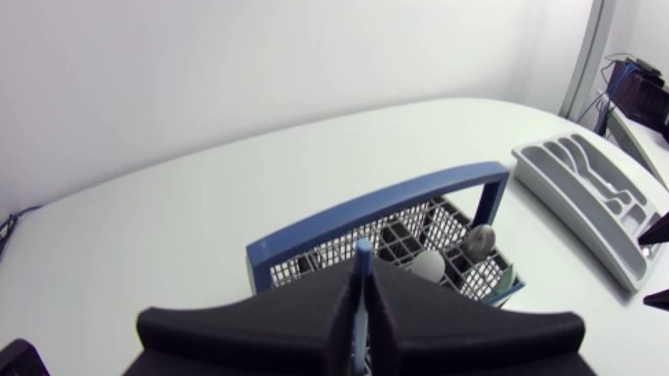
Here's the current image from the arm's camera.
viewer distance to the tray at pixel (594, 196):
42.2 centimeters
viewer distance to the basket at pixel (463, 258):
26.7 centimeters
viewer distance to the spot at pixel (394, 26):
62.6 centimeters
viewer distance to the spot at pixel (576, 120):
75.2 centimeters
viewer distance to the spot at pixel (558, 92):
106.1 centimeters
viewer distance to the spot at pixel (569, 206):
40.9 centimeters
